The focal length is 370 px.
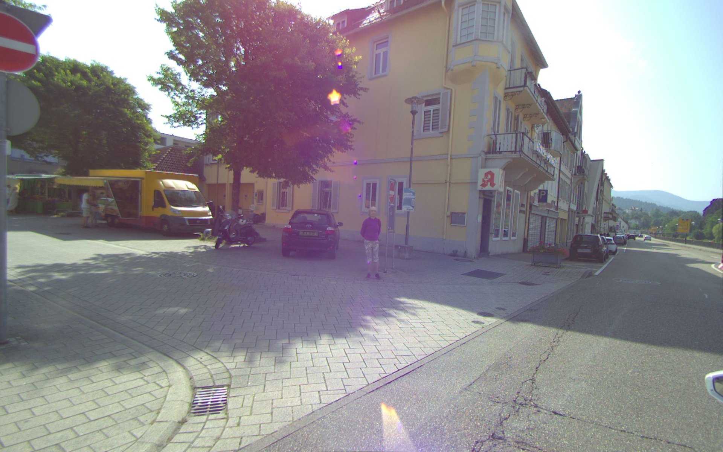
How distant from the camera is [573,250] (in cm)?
2069

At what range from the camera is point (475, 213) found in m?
15.0

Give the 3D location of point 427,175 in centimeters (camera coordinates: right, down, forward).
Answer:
(278, -226, 1626)

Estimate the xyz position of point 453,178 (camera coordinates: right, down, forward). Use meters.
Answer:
(3.72, -2.00, 15.41)

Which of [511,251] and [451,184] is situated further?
[511,251]

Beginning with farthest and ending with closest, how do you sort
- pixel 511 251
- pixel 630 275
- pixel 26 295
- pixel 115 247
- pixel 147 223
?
pixel 511 251 → pixel 147 223 → pixel 630 275 → pixel 115 247 → pixel 26 295

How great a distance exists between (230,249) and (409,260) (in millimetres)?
5971

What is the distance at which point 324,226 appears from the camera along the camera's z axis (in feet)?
38.0

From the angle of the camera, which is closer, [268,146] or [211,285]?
[211,285]

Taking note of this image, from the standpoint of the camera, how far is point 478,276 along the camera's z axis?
33.7 feet

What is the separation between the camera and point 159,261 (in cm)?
957

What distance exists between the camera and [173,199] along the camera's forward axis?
17.6 metres

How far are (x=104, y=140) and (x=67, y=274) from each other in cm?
2040

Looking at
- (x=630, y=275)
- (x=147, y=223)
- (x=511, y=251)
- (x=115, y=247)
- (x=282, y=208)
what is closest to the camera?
(x=115, y=247)

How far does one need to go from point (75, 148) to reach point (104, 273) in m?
21.5

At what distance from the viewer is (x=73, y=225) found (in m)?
17.4

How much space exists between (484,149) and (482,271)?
6.05m

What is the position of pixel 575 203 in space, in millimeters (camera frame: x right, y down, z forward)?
(26598, -3063, 46644)

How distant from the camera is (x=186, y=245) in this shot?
42.2ft

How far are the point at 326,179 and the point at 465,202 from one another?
11.0 m

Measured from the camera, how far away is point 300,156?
559 inches

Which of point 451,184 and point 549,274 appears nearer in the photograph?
point 549,274

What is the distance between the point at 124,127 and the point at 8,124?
78.0ft
